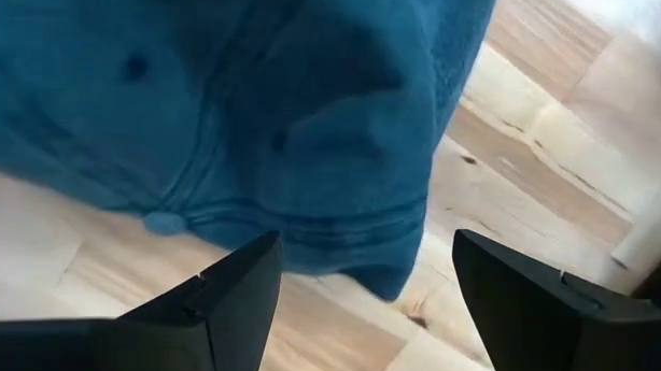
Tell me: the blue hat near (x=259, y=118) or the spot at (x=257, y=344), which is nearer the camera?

The spot at (x=257, y=344).

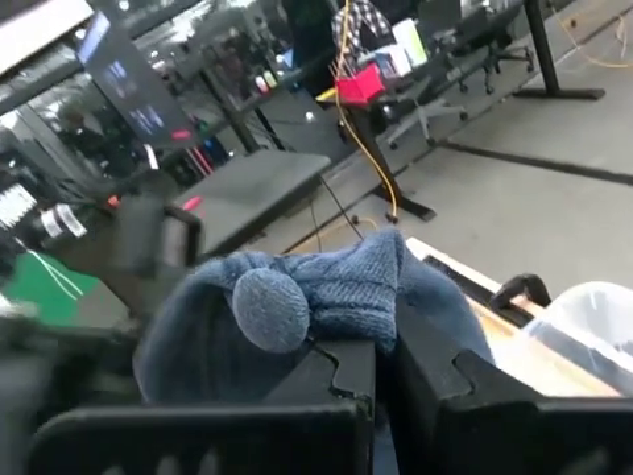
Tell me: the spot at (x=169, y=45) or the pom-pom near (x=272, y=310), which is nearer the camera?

The pom-pom near (x=272, y=310).

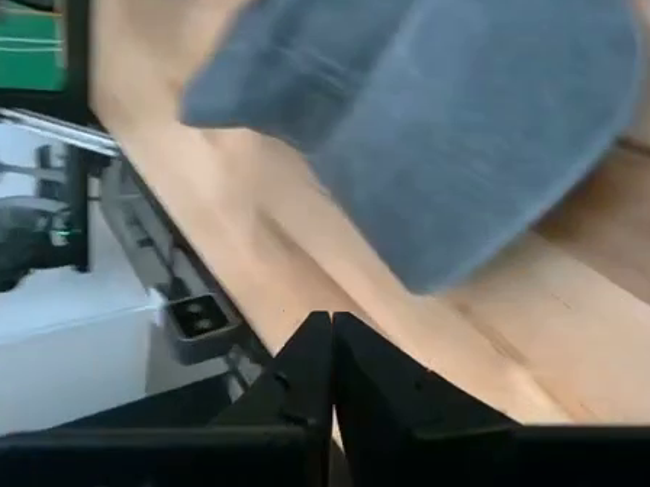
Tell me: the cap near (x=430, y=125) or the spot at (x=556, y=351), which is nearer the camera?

The cap near (x=430, y=125).

